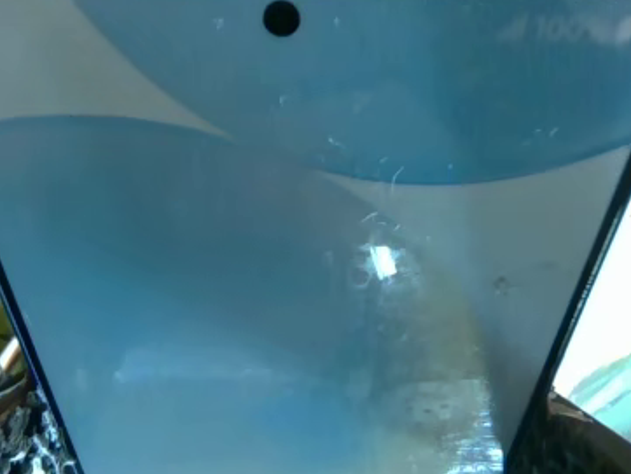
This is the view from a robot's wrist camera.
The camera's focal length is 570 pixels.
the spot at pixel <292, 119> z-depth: 5.9 cm.
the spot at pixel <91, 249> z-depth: 6.8 cm.
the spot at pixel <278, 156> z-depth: 6.1 cm.
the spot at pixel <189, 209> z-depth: 6.5 cm.
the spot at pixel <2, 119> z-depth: 5.8 cm.
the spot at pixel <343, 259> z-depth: 6.9 cm.
